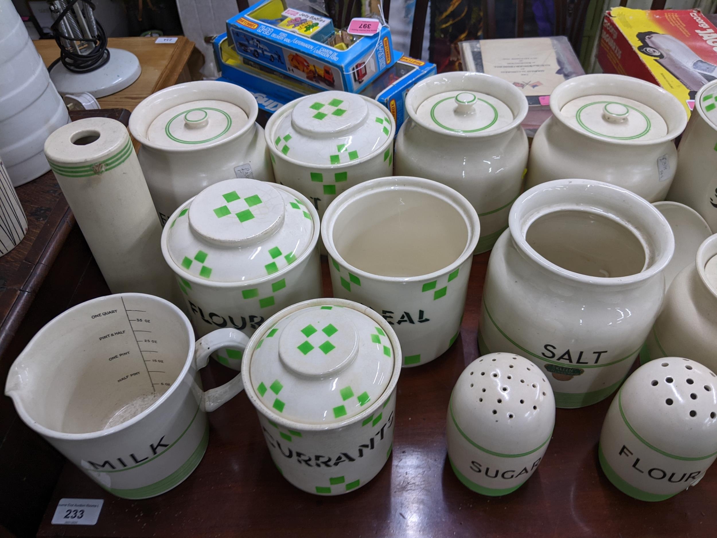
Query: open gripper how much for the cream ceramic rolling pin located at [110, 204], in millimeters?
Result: 61 mm.
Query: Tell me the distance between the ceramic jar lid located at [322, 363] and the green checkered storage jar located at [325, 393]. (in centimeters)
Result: 2.0 cm.
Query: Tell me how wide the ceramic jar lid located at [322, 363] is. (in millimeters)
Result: 106 mm.
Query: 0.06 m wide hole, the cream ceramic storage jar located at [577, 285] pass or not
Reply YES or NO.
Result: NO.
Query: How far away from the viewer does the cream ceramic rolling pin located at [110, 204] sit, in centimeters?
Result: 60.0 cm.
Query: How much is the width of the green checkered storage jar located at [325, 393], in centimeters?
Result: 10.2 cm.
